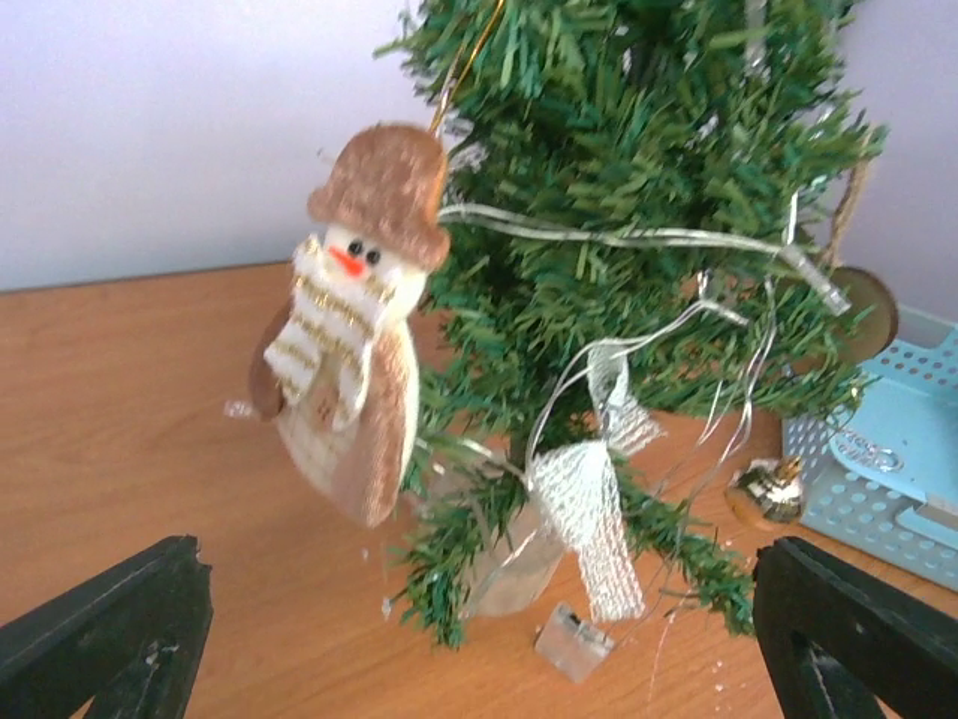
**Look at the pale blue basket @ 879,478: is the tree to its left or its right in the photo?**
left

**Looking at this image, would you say the gripper sits to the right of the small gold bell? Write 1 for yes and 0 for no.**
0

**Seen from the camera, does the tree appear farther or closer than the small gold bell?**
closer

**which way does the small gold bell move in the image to get to the tree, up or down?**
up

**Down or up in the picture: which way must the pale blue basket @ 879,478 go to end up at the tree?**
up

**Answer farther or closer: relative to the camera, which way must the tree move to reach the pale blue basket @ 879,478?**
farther

